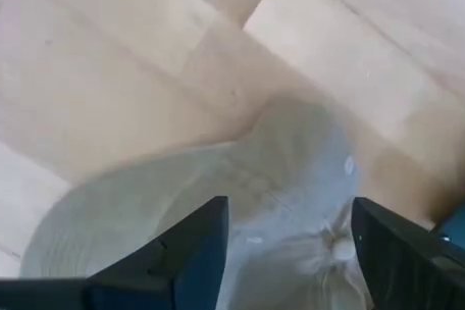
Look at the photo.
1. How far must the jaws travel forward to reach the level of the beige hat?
6.9 cm more.
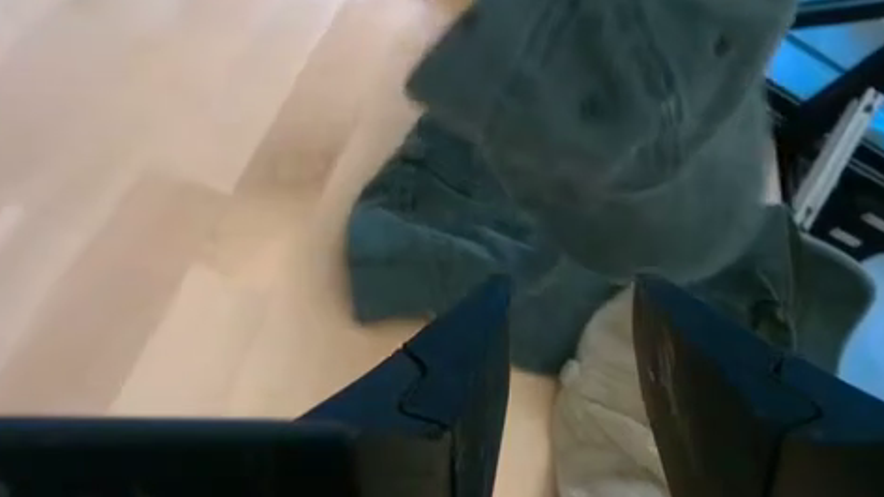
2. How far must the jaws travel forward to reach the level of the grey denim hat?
15.7 cm more.
